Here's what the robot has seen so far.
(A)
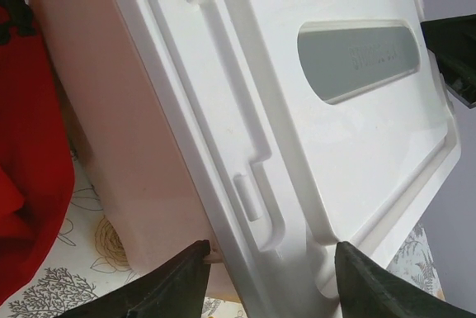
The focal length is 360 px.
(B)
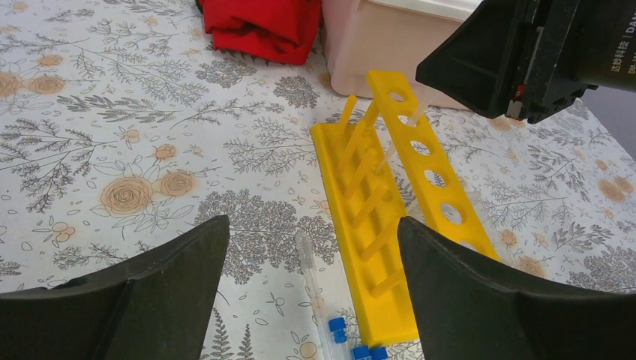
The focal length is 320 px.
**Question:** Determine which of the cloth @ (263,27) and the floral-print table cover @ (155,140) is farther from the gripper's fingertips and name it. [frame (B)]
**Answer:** cloth

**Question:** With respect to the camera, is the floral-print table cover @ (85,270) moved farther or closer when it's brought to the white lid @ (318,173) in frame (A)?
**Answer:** closer

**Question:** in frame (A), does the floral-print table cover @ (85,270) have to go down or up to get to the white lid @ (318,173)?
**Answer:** up

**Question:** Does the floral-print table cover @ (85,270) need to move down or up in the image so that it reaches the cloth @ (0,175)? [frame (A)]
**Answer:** up

